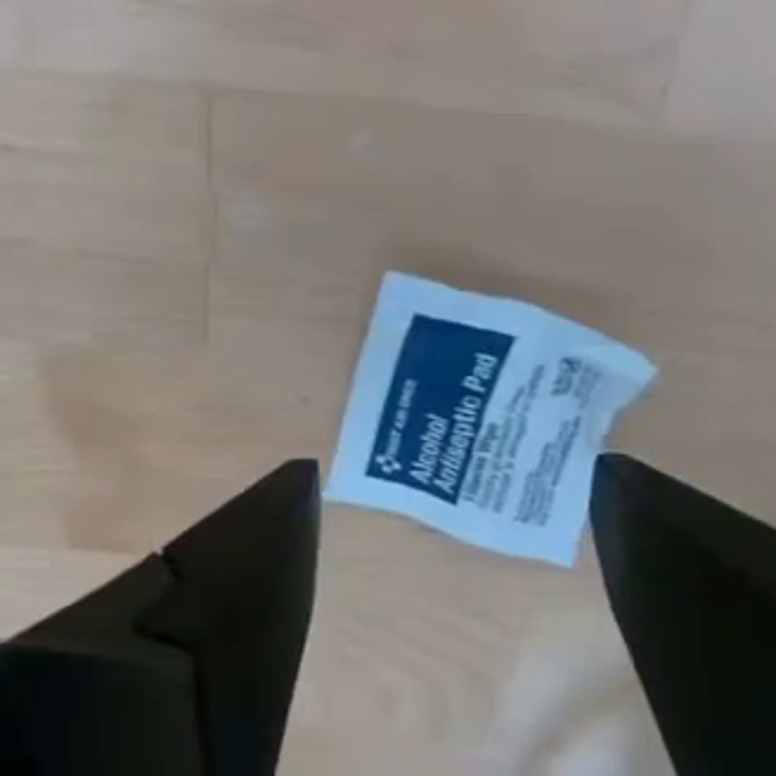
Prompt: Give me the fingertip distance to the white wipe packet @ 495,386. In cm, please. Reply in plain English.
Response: Right now, the white wipe packet @ 495,386 is 3.7 cm from the gripper tips.

